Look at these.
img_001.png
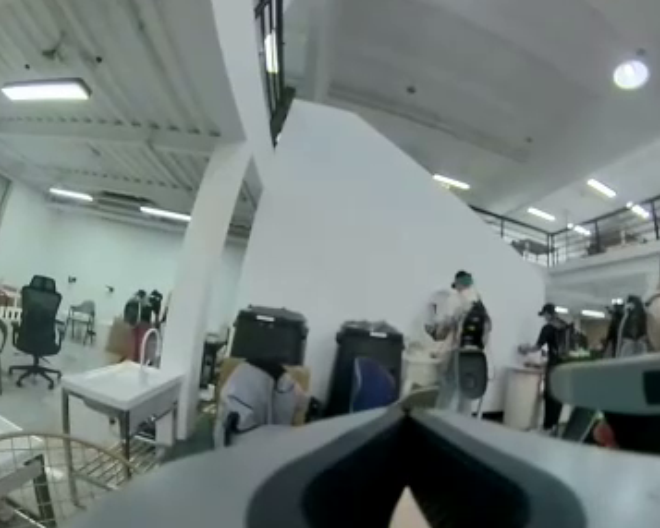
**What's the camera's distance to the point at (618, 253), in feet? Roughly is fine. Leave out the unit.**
11

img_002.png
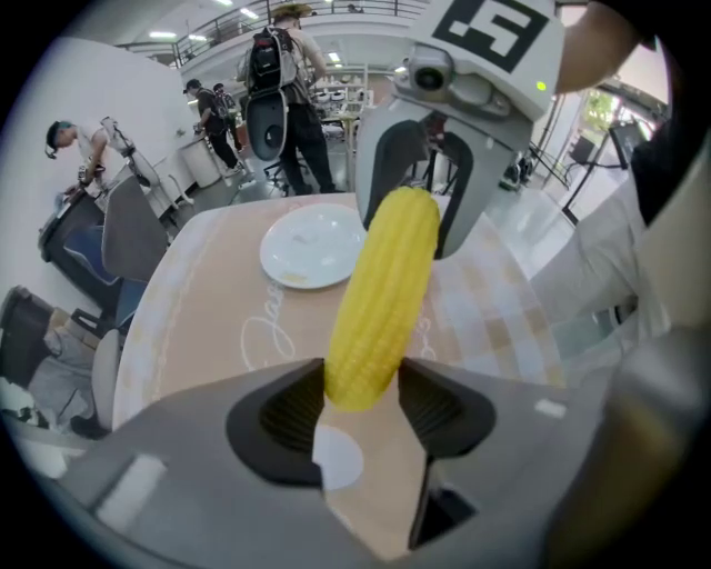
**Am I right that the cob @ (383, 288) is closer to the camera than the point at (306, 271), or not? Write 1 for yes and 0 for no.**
1

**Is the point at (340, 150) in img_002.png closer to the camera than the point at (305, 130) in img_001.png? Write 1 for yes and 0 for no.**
1

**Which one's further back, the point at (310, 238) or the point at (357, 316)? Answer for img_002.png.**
point at (310, 238)

